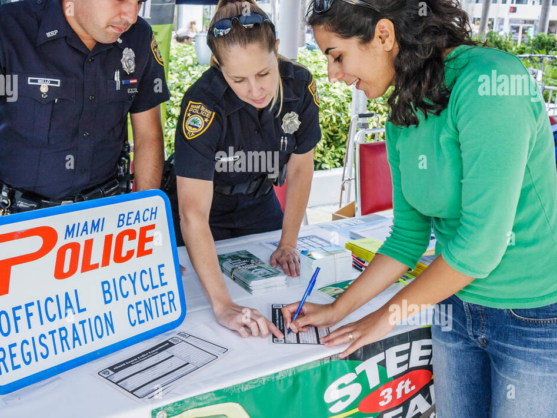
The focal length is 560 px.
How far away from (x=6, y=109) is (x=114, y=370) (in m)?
0.93

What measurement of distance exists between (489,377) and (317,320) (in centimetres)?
40

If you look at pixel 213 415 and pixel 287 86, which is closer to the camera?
pixel 213 415

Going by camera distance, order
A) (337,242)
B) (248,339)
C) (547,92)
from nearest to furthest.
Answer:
(248,339) → (337,242) → (547,92)

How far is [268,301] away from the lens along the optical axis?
1.53 meters

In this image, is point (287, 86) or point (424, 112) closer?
point (424, 112)

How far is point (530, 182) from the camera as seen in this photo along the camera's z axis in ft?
3.52

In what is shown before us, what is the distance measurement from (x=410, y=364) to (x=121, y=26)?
4.03 feet

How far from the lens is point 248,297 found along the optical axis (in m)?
1.55

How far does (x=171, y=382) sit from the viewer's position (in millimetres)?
1135

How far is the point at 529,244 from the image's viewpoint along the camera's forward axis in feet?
3.66

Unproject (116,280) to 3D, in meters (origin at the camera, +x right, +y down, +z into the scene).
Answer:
(-0.37, 0.16, 1.26)

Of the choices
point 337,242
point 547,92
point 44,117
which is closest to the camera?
point 44,117

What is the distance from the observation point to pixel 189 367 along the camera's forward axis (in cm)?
120

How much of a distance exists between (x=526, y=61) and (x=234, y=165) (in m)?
11.2

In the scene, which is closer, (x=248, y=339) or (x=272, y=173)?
(x=248, y=339)

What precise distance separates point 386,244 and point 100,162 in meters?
0.98

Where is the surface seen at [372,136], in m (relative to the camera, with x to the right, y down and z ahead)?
(0.86, -0.66, 5.19)

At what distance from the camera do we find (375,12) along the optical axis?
42.0 inches

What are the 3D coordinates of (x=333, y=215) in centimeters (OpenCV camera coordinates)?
(32, 4, 334)

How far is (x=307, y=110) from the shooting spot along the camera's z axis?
75.8 inches

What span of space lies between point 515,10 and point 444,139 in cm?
4398

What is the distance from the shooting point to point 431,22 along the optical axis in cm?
107
